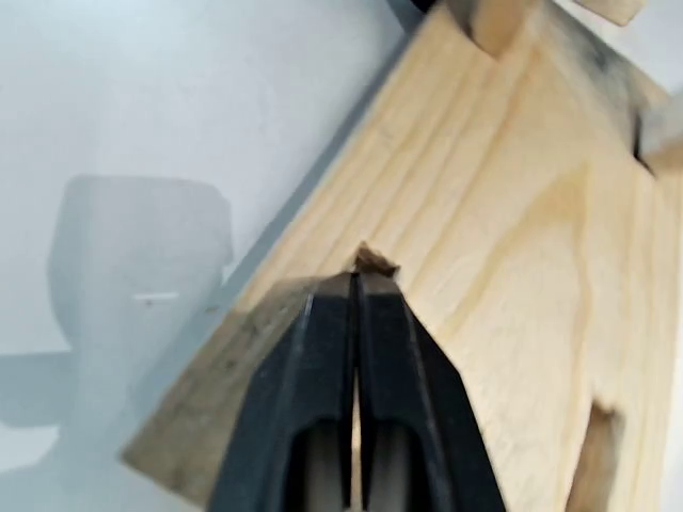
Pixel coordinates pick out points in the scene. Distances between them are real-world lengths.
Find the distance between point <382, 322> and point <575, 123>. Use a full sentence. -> The vector from point <382, 322> to point <575, 123> has a length of 16 centimeters.
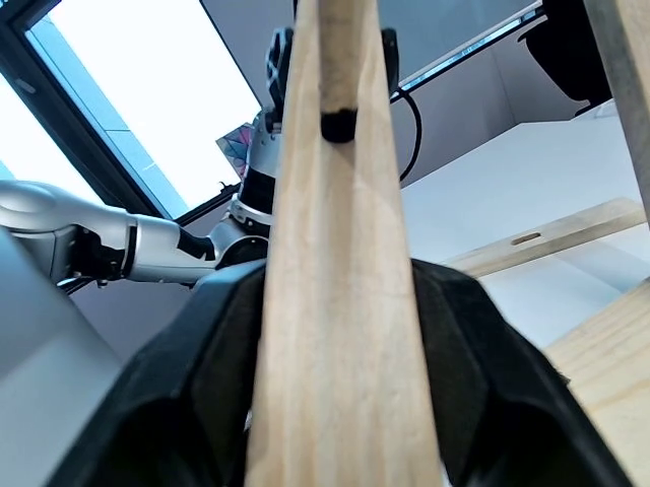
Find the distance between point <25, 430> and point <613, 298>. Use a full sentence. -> The vector from point <25, 430> to point <613, 298> has a length of 46 centimeters.
